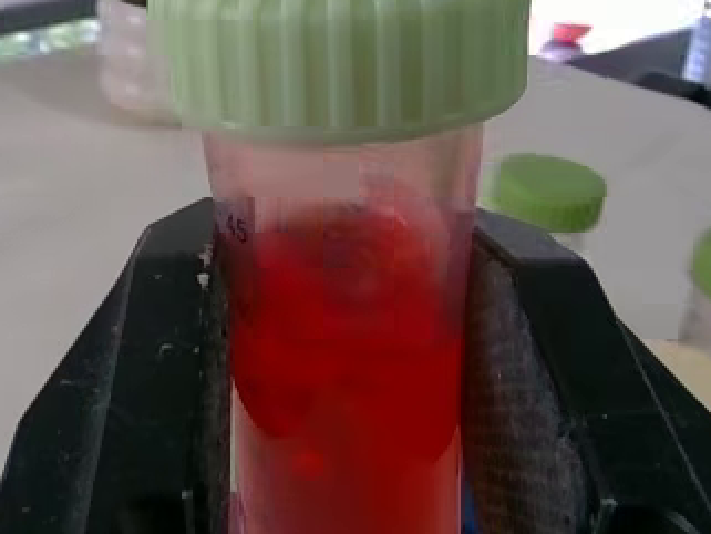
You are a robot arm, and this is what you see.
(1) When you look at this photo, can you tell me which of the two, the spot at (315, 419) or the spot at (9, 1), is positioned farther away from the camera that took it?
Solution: Of the spot at (315, 419) and the spot at (9, 1), the more remote from the camera is the spot at (9, 1).
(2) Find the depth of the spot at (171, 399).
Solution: The spot at (171, 399) lies at roughly 0.064 m from the camera.
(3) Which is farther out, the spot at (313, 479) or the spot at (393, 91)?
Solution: Ranking the spot at (313, 479) and the spot at (393, 91) by depth, the farther comes out as the spot at (313, 479).
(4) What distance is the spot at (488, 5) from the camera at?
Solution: Relative to the camera, the spot at (488, 5) sits at a depth of 0.070 m.
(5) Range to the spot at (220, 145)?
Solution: The spot at (220, 145) is at a depth of 0.078 m.
